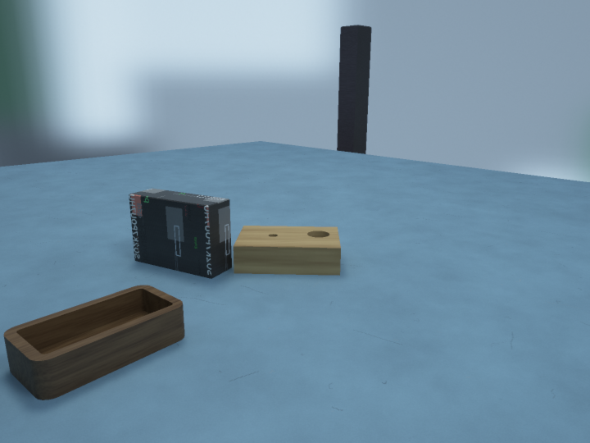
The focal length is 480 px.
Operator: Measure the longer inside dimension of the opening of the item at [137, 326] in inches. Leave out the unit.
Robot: 3.4
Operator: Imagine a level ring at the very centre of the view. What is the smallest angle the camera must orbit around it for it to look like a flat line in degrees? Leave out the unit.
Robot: 16
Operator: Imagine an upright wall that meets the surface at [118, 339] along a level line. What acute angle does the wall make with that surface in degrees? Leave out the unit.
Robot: 0
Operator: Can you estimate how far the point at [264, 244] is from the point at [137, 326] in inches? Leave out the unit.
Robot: 6.6
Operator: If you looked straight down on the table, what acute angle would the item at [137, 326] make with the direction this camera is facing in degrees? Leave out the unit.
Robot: 41
